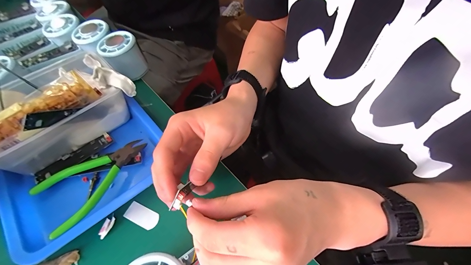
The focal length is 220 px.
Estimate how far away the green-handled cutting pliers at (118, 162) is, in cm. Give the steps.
Opposite edges: (48, 238), (146, 143)
Real size parallel to the image plane ≈ 15.5 cm
Apparent size = √((146 - 48)² + (238 - 143)²) = 136 px
Distance = focal length × real size / apparent size = 220 × 15.5 / 136 = 25.1 cm
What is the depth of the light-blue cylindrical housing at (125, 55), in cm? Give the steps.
Opposite edges: (106, 35), (144, 75)
Real size parallel to the image plane ≈ 8.8 cm
Apparent size = √((144 - 106)² + (75 - 35)²) = 55 px
Distance = focal length × real size / apparent size = 220 × 8.8 / 55 = 35.2 cm
